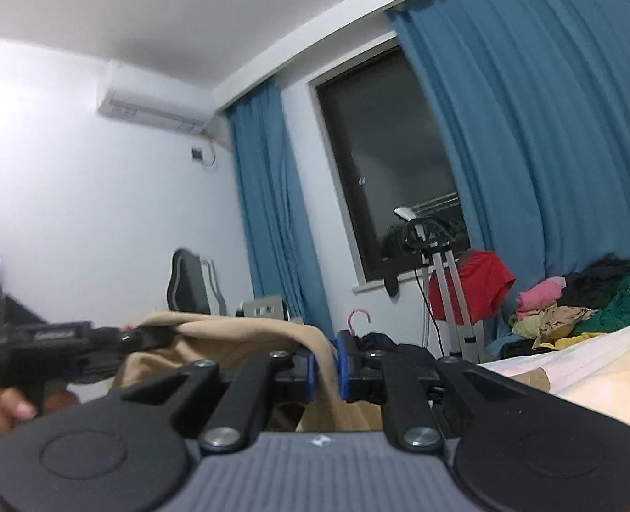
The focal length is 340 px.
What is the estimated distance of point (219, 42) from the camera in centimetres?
208.3

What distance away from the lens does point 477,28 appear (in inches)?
56.94

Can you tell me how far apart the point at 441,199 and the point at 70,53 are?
284.4 centimetres

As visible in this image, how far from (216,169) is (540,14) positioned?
2.606 m

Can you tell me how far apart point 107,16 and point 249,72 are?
1218 mm

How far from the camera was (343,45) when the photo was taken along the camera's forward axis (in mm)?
2146

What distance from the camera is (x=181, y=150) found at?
8.014ft

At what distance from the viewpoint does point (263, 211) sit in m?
2.636

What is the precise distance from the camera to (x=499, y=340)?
132.1 centimetres

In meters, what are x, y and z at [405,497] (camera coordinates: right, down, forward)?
(0.014, 0.037, 0.041)

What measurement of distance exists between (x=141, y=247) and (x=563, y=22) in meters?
2.845

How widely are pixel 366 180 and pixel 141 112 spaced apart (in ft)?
5.628

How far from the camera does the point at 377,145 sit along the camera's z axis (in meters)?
2.280

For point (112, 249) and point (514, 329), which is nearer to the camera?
point (514, 329)

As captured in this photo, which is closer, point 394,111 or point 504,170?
point 504,170

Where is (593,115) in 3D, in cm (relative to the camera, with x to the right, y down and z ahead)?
(136.0, -70.0, 114.8)

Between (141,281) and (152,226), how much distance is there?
39.5cm

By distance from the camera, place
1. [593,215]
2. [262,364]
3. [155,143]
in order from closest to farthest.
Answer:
1. [262,364]
2. [593,215]
3. [155,143]

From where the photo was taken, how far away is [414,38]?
67.87 inches

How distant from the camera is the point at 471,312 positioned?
4.339 feet

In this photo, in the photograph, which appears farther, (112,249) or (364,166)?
(364,166)

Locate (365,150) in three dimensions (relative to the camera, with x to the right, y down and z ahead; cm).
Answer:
(35.9, -75.2, 233.5)

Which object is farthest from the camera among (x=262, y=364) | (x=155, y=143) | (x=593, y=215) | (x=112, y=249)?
(x=155, y=143)
